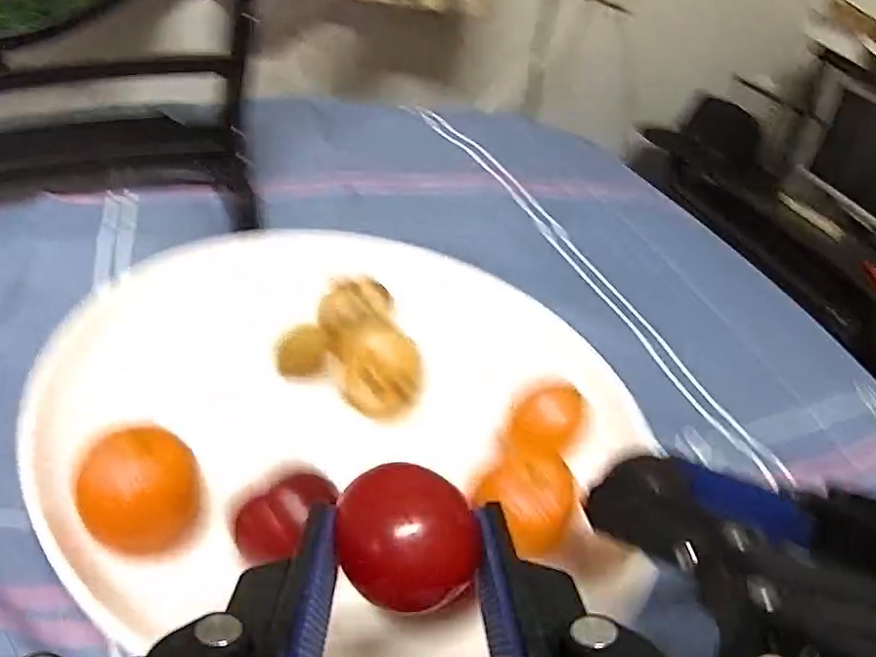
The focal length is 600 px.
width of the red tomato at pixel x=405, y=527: 2.8 centimetres
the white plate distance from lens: 26.4 centimetres
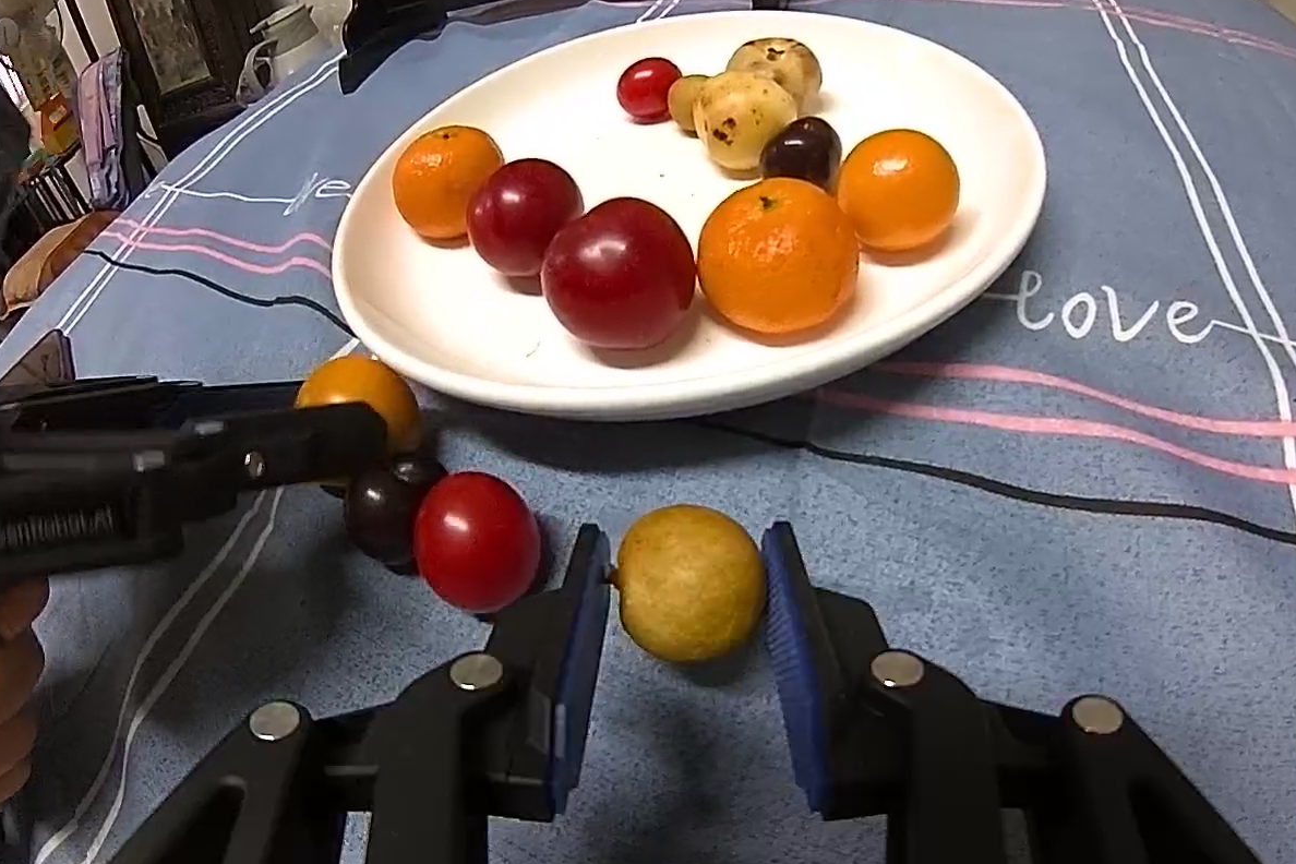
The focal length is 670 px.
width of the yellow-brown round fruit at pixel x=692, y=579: 2.5 centimetres
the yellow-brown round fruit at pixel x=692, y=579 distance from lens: 10.4 centimetres
